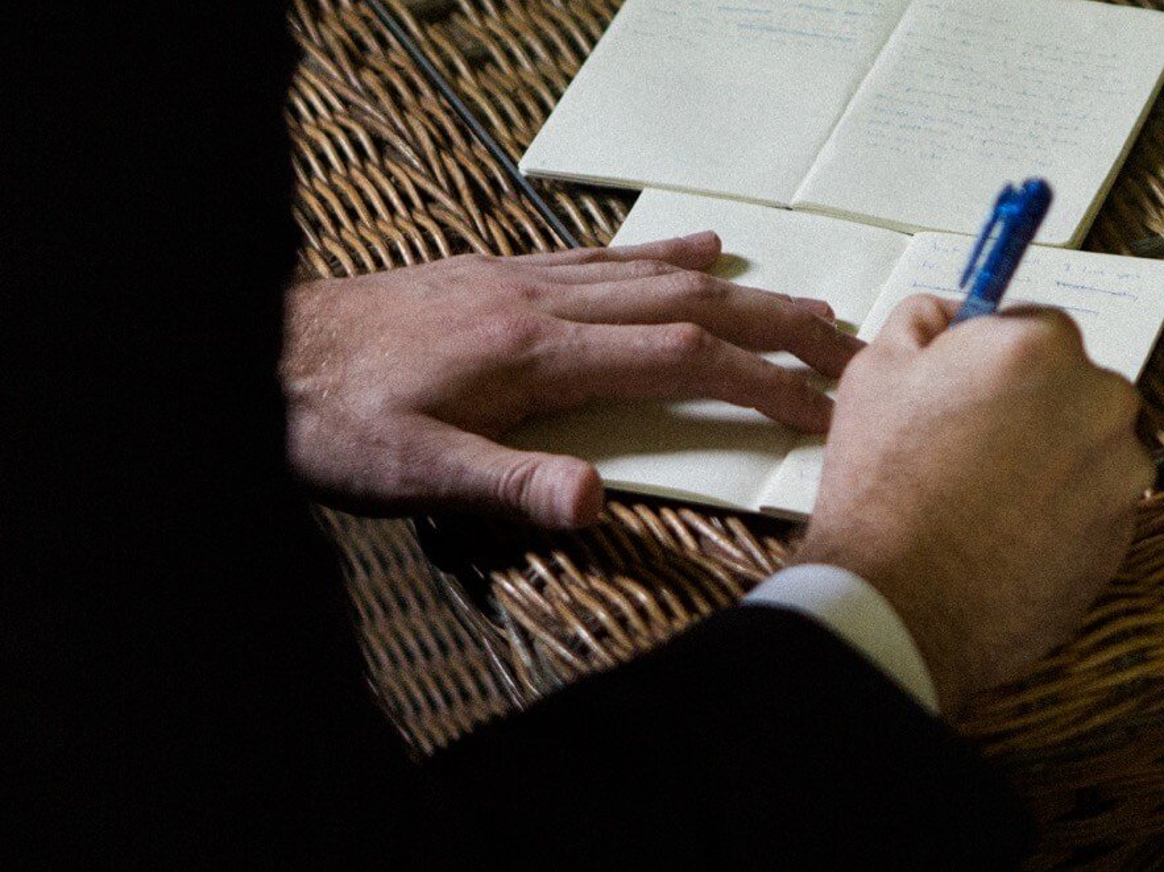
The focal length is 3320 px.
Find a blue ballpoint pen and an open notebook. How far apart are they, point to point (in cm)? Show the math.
Blue ballpoint pen: at (1002, 246), depth ≈ 79.6 cm
Open notebook: at (852, 291), depth ≈ 88.7 cm
Offset across the image ≈ 4.0 cm
Depth offset = 88.7 - 79.6 = 9.1 cm
Total distance = √(offset across the image² + depth offset²) = √(4.0² + 9.1²) = 9.9 cm
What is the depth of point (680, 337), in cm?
83.8
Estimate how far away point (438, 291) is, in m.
0.861
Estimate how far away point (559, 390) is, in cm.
84.0
